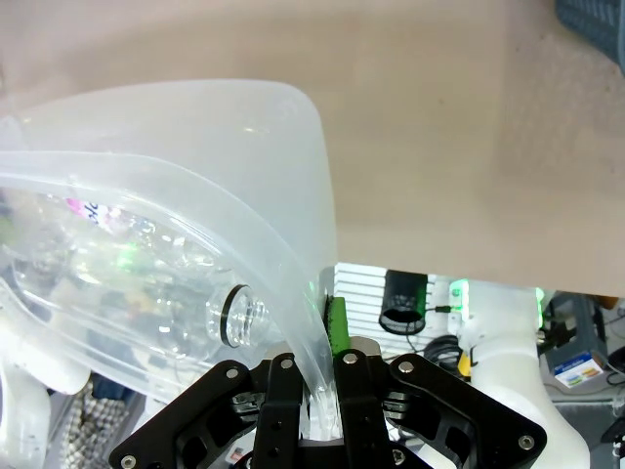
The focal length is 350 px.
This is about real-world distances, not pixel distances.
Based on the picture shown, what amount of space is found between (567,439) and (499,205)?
31.8cm

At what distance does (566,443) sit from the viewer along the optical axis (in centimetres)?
31.2

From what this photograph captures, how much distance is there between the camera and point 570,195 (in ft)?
0.966

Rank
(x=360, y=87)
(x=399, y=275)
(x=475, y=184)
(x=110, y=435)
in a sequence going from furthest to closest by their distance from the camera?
(x=110, y=435)
(x=399, y=275)
(x=475, y=184)
(x=360, y=87)

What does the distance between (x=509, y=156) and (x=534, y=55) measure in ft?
0.331

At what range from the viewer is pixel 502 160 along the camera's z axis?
0.296 meters

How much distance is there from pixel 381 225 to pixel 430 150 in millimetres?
105

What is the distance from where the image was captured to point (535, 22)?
203 millimetres

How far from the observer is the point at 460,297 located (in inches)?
22.52

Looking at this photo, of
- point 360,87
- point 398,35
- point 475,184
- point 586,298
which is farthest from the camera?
point 586,298

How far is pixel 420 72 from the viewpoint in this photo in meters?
0.264

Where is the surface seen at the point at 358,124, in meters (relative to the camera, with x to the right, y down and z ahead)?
(0.042, -0.108, 0.312)

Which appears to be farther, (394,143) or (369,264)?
(369,264)

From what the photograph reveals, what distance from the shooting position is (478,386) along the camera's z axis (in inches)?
17.40

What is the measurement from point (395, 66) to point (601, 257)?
0.331m

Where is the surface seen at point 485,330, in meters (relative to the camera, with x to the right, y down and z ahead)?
(0.260, 0.133, 0.480)

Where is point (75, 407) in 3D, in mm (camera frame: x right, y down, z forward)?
(-1501, 1048, 1710)

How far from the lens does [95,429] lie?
5.232 ft

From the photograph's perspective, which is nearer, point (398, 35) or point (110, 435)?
point (398, 35)

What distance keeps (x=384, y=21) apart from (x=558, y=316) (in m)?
1.867

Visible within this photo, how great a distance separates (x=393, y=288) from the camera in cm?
59.9

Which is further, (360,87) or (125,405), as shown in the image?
(125,405)

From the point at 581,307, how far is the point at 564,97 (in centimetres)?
158.1
